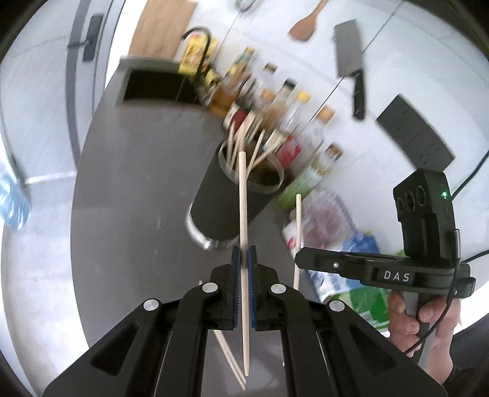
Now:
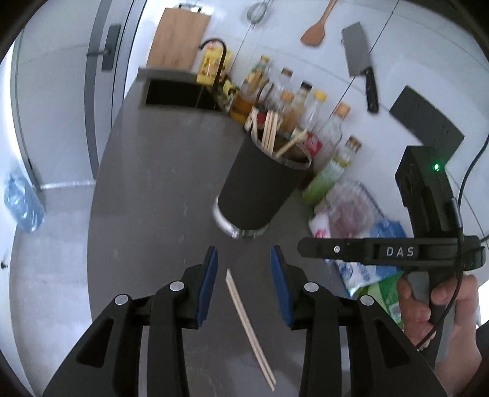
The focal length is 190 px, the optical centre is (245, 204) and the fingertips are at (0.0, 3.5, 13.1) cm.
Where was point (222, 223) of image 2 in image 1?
[193, 233]
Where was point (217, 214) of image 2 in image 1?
[189, 224]
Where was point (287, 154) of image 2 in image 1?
[260, 167]
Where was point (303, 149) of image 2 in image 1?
[274, 164]
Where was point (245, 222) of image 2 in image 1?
[217, 232]
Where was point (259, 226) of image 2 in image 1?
[232, 235]
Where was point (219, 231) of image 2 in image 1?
[190, 241]
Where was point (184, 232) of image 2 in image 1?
[158, 243]
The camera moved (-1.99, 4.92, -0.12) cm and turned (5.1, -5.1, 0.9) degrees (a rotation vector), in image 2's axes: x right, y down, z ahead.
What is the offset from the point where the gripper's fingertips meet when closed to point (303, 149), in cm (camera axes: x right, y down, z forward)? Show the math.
In image 1: (274, 164)
Lens distortion: too large to triangulate
Depth ≈ 28.4 cm
Right of the camera ≈ 9.2 cm
Down from the camera ≈ -8.8 cm
From the fingertips = (right, down, depth) - fingertips = (9.2, -8.8, 28.4) - (0.0, 3.5, 13.1) = (9.2, -12.3, 15.3) cm
Is that point where the fingertips would close? no
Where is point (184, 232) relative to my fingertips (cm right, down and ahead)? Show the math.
In image 1: (158, 243)
Lens distortion: too large to triangulate
Depth ≈ 29.4 cm
Right of the camera ≈ -9.9 cm
Down from the camera ≈ 4.6 cm
From the fingertips = (right, down, depth) - fingertips = (-9.9, 4.6, 29.4) - (0.0, 3.5, 13.1) = (-9.9, 1.1, 16.3) cm
Is that point where the fingertips would close? no
